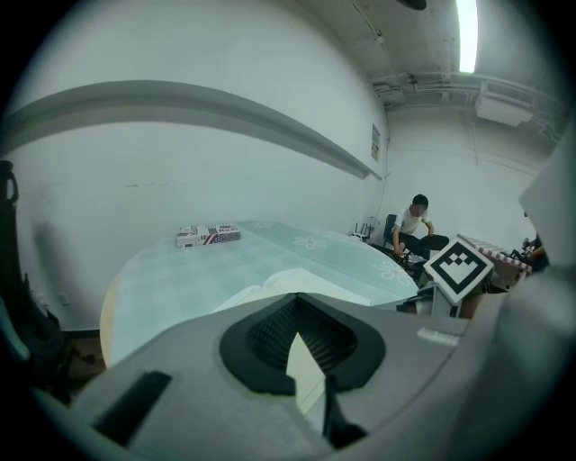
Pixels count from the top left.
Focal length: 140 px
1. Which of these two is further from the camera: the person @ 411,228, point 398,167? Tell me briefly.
Farther: point 398,167
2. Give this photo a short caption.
Gripper over a cloth-covered table
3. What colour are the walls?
The walls are white.
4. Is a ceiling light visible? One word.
Yes
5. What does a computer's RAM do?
It temporarily holds the data and programs the computer is using.
